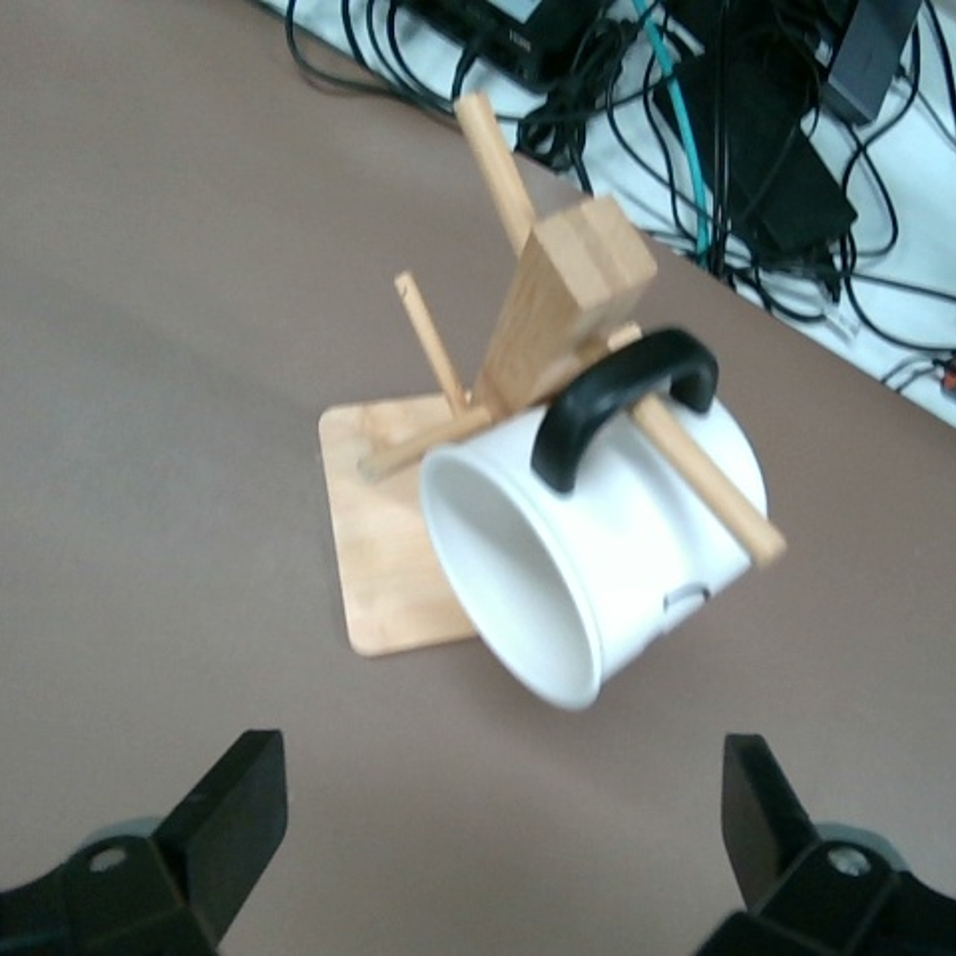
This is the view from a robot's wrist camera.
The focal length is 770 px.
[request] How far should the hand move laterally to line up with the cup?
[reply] right by 1.8 cm
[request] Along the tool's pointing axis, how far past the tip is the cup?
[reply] 5.9 cm
